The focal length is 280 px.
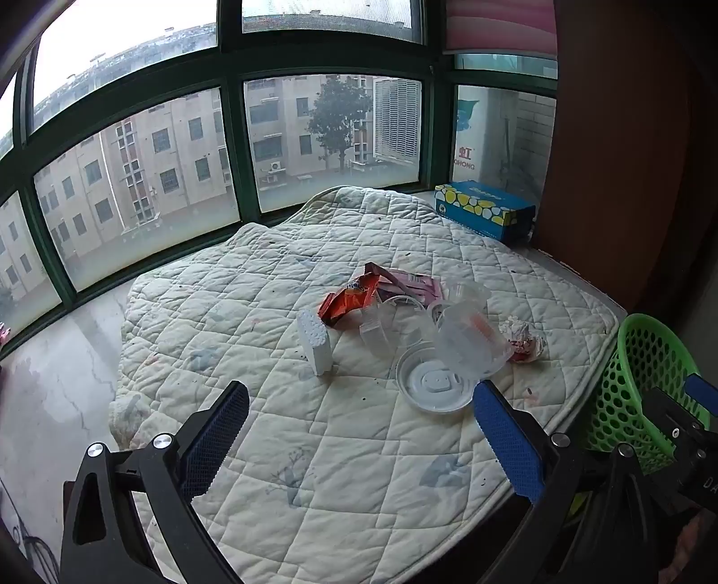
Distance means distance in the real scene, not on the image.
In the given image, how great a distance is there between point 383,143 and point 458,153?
0.444 m

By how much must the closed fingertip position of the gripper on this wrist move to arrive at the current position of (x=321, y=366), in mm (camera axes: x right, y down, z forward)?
(-42, 33, 172)

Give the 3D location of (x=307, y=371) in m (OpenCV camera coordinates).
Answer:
(-0.062, 0.079, 0.325)

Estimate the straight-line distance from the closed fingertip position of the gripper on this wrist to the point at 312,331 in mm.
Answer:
168

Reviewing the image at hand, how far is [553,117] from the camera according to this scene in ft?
2.555

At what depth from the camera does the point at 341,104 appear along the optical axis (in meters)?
0.618

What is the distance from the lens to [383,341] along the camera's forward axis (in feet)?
1.074

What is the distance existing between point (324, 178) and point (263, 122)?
0.249 meters

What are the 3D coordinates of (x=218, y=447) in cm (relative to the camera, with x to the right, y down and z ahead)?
(-4.9, 5.0, 7.9)

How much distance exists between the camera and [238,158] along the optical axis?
0.554m

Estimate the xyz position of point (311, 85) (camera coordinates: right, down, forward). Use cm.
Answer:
(-12.2, -57.3, 54.5)

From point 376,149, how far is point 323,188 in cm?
21.2

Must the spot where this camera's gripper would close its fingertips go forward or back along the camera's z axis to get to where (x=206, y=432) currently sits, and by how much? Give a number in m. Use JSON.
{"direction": "back", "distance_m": 0.057}

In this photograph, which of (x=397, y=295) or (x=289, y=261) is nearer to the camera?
(x=397, y=295)

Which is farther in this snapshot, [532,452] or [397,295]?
[397,295]

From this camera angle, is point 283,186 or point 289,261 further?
point 283,186

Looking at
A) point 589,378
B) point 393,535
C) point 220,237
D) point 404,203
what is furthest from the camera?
point 404,203

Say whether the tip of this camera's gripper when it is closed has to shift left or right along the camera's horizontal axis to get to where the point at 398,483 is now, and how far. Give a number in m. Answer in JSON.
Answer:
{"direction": "right", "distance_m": 0.038}

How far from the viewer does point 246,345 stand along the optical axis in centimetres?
36.0

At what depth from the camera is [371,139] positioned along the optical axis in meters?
0.732

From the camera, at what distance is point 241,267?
1.708 feet

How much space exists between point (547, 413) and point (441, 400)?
134 millimetres

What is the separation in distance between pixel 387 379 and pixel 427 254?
0.303 metres

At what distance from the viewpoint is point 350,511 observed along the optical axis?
197mm

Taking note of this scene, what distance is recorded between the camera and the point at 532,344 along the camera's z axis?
0.288 metres

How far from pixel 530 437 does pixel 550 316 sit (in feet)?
1.310

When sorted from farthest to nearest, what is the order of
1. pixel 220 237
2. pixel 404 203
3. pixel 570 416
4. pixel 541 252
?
1. pixel 404 203
2. pixel 220 237
3. pixel 541 252
4. pixel 570 416
